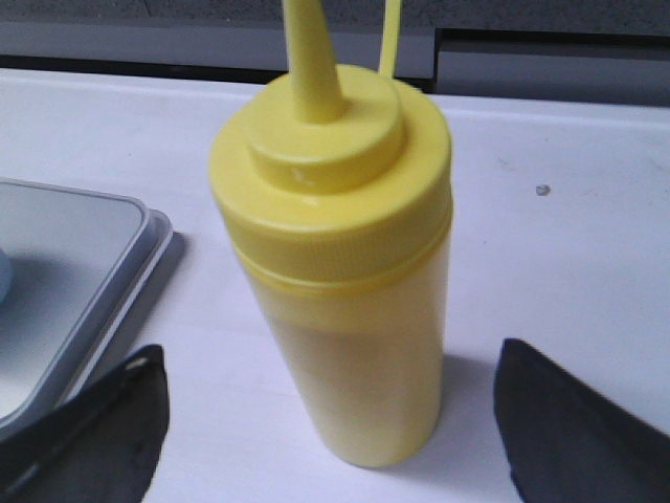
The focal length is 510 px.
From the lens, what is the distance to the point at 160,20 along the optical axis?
0.41m

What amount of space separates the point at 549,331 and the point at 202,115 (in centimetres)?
30.3

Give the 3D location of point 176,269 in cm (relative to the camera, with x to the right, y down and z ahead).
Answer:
(-9.6, 1.9, 31.9)

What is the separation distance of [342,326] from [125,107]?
0.37 metres

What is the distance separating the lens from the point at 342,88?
123mm

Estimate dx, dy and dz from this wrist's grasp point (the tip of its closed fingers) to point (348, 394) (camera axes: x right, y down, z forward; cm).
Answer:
(0.3, 2.1, 5.9)

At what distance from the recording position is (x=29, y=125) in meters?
0.44

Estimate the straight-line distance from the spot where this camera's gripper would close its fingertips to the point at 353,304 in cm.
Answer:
2.2

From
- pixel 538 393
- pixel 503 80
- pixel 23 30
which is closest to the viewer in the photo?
pixel 538 393

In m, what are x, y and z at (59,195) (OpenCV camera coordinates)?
(-0.169, -0.027, 0.323)

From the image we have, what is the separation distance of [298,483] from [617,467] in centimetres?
18.7

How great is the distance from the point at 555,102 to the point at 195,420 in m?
0.32

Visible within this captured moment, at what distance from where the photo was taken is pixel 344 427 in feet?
0.65

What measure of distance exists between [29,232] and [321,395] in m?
0.22

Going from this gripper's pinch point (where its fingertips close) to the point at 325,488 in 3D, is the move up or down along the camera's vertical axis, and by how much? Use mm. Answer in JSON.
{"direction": "down", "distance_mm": 78}

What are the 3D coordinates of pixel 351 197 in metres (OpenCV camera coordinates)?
(0.004, -0.009, 0.116)

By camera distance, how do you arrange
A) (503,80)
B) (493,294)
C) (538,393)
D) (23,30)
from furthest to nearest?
(23,30), (503,80), (493,294), (538,393)

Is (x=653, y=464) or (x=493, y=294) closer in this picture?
(x=653, y=464)

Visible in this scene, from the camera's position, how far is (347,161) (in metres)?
0.11

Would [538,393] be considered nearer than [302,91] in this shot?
Yes

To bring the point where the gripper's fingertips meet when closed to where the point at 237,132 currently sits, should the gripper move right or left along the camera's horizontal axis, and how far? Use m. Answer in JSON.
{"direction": "left", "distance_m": 0.027}

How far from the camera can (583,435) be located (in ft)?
0.26

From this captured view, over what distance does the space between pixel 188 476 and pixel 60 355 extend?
8.5 centimetres

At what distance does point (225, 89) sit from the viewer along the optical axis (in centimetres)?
43.7

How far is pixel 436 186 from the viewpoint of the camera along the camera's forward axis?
0.12m

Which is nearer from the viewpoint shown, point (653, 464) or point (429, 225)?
point (653, 464)

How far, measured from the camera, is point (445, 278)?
0.15 m
